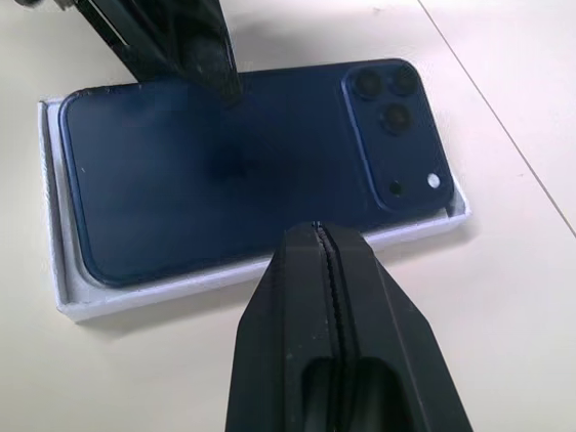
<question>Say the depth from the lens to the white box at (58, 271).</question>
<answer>14.4cm</answer>
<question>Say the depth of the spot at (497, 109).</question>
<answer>25.7cm</answer>
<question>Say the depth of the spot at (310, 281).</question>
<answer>7.0cm</answer>
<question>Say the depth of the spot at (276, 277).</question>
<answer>7.2cm</answer>
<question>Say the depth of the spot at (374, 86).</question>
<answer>19.3cm</answer>
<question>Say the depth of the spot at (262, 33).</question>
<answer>22.3cm</answer>
